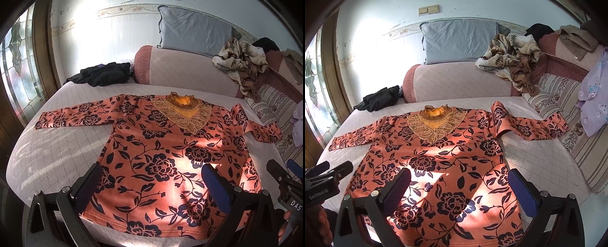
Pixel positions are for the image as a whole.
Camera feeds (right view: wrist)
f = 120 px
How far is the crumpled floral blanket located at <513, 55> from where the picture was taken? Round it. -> 0.63 metres
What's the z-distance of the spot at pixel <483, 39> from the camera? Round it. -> 0.65 metres
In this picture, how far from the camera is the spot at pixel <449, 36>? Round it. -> 0.63 metres
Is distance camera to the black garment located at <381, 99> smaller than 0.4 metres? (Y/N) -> N
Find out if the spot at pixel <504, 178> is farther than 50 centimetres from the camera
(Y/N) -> N
